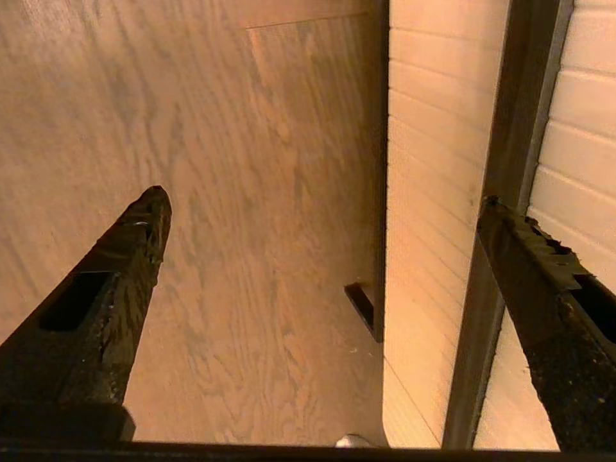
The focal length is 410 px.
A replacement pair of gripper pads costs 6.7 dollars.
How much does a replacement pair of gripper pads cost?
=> A replacement pair of gripper pads costs 6.7 dollars.
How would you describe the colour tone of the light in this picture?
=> The light gives everything a warm, orange-yellow tone.
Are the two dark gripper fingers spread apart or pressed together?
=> Spread apart
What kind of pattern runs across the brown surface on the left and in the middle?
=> Wood grain
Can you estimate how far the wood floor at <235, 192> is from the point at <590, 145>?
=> 334mm.
